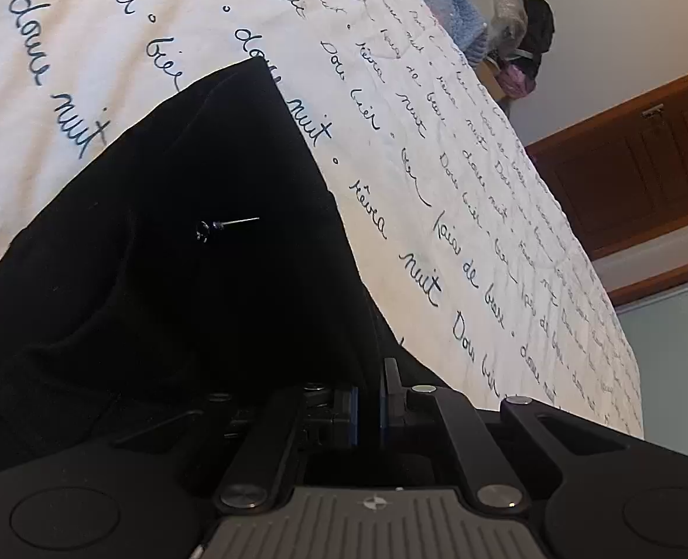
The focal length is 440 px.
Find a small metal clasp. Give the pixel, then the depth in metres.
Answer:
[222,225], 0.160 metres

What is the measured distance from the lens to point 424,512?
0.06m

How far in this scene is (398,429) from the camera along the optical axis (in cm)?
10.1

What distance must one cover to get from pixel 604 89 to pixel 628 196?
64.6 centimetres

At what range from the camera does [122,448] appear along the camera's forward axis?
0.245 ft

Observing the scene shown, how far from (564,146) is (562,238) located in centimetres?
186.1

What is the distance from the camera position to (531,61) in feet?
5.67

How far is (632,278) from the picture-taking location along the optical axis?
2124mm

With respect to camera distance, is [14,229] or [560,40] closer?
[14,229]

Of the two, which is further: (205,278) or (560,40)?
(560,40)

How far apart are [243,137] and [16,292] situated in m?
0.10

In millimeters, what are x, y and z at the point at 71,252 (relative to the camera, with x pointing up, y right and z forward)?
(9, -96, 132)

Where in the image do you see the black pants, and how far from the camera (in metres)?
(156,284), 0.150 metres

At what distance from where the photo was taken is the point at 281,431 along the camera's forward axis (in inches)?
3.28

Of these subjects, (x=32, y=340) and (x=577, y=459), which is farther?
(x=32, y=340)

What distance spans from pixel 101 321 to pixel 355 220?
16.9cm

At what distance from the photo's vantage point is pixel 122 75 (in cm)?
17.3

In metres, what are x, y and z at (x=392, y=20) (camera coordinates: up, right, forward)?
(0.281, 0.048, 0.414)

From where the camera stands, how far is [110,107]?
16.7 centimetres

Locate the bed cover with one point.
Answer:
(437, 166)
